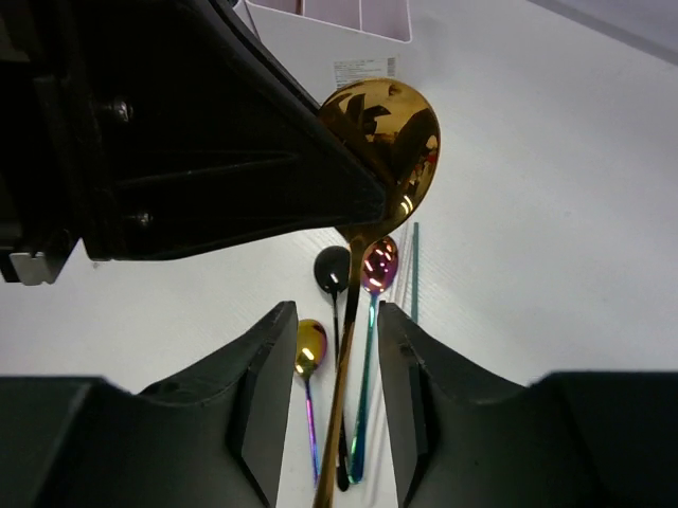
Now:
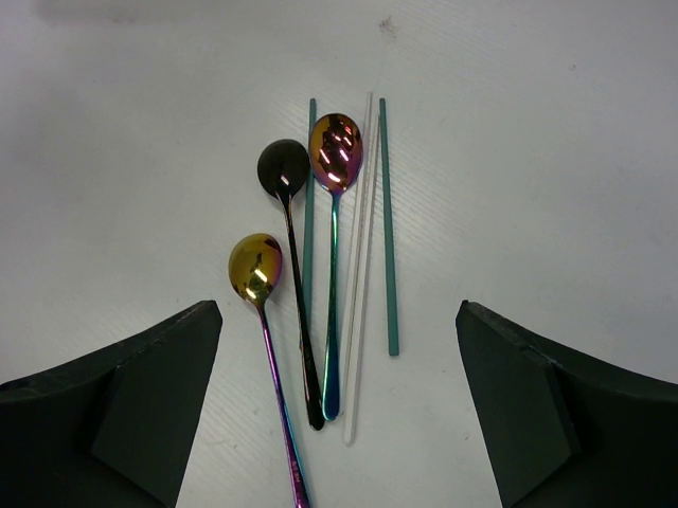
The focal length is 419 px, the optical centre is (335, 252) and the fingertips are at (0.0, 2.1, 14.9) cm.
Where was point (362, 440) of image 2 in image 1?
[379, 506]
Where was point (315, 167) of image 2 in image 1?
[360, 274]
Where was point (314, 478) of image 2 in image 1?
out of view
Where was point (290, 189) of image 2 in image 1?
[338, 287]
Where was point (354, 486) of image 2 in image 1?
out of view
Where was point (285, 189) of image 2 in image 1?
[334, 286]
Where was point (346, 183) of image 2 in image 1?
[383, 287]
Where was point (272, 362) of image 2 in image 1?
[311, 428]
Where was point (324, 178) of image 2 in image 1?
[367, 282]
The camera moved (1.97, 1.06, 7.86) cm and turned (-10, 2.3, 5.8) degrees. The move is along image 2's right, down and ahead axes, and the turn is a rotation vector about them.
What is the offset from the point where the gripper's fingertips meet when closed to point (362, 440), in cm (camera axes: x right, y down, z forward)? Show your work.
In image 1: (379, 506)
Lens distortion: small
With the camera's turn undone = (379, 506) rotated by (10, -2.3, -5.8) degrees = (379, 410)
Disparity in y = 410 - 440 = -30 px
Pixels from centre = 410 - 252 = 158 px
Depth = (focal length * move down - pixels from centre * move ahead) / disparity = (419 * 1.06 - 158 * 7.86) / (-30) = (444.14 - 1241.88) / (-30) = -797.74 / (-30) = 26.6 cm
Right of the camera = (x - centre x) * depth / focal length = (362 - 335) * 26.6 / 419 = 1.7 cm
Down from the camera = (y - centre y) * depth / focal length = (440 - 252) * 26.6 / 419 = 11.9 cm
Offset = (right, down, depth) - fingertips = (1.7, 11.9, 26.6) - (0.0, 2.1, 14.9) = (1.7, 9.8, 11.7) cm
Between the fingers? no
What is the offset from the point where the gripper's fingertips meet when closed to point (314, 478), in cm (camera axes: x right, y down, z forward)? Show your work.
In image 1: out of view, so can't triangulate
Estimated depth ≈ 26.8 cm
Right of the camera ≈ -1.4 cm
Down from the camera ≈ 14.7 cm
Offset = (right, down, depth) - fingertips = (-1.4, 14.7, 26.8) - (0.0, 2.1, 14.9) = (-1.4, 12.6, 11.9) cm
Between the fingers? no
